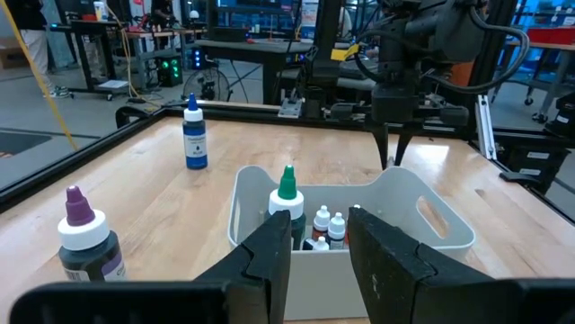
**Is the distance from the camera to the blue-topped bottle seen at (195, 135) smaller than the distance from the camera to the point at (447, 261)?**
no

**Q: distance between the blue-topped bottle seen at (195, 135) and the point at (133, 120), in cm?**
27.6 cm

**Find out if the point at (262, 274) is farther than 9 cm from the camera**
no

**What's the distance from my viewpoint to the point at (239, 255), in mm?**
69 mm

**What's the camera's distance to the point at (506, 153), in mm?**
660 mm

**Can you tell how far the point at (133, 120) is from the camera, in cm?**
62.4 cm

